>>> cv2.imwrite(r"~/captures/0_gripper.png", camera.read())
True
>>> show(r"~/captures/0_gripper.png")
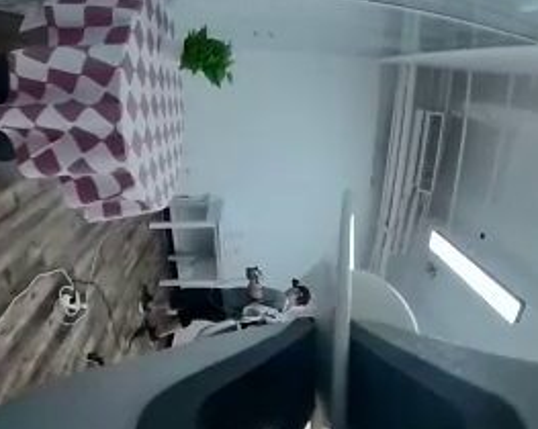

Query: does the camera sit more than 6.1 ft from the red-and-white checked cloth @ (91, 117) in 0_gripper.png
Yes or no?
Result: No
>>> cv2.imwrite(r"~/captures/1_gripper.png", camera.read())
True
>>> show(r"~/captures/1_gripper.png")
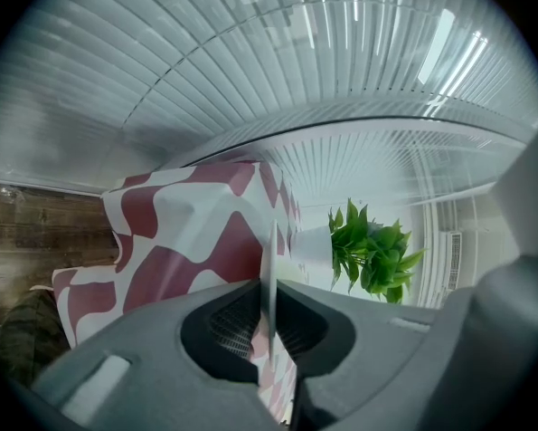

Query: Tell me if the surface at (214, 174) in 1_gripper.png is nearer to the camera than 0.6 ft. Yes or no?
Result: Yes
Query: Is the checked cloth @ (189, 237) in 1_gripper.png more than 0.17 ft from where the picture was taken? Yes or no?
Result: Yes
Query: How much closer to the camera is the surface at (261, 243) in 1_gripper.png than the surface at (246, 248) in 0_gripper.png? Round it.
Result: 13 ft
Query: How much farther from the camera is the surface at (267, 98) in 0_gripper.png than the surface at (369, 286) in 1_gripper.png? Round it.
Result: 10 ft
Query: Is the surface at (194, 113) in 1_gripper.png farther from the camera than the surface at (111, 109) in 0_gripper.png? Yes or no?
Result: No
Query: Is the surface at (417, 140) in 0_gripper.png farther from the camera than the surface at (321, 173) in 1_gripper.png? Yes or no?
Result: Yes
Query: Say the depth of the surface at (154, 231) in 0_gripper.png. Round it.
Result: 11 ft
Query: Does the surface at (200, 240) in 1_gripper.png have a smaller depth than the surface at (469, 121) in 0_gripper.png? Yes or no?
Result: Yes
